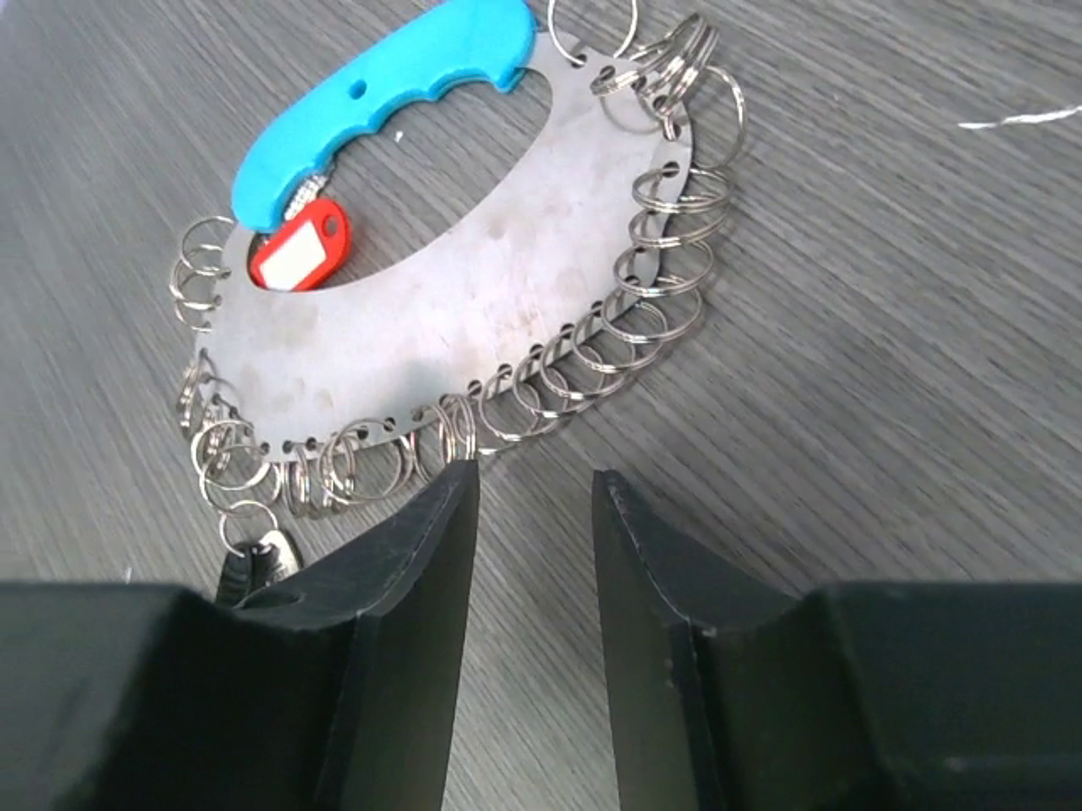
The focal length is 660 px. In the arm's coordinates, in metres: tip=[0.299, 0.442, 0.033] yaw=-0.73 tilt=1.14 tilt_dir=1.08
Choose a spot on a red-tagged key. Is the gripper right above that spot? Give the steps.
Red-tagged key: at (306, 252)
Where the gripper would land: (558, 489)
Error right in the picture ≈ -0.079 m
Error up in the picture ≈ 0.074 m
Picture right, in the arm's axes = (cos(yaw), sin(yaw)) = (cos(-0.73), sin(-0.73)) = (0.745, -0.667)
Picture up, in the arm's axes = (-sin(yaw), cos(yaw)) = (0.667, 0.745)
Move = error right × picture right + error up × picture up = -0.079 × (0.745, -0.667) + 0.074 × (0.667, 0.745) = (-0.009, 0.108) m
Target = tip + move = (0.299, 0.442) + (-0.009, 0.108) = (0.290, 0.550) m
Distance to move = √((-0.009)² + 0.108²) = 0.108 m
Lined up (within 0.02 m)? 0.108 ≥ 0.02, so no
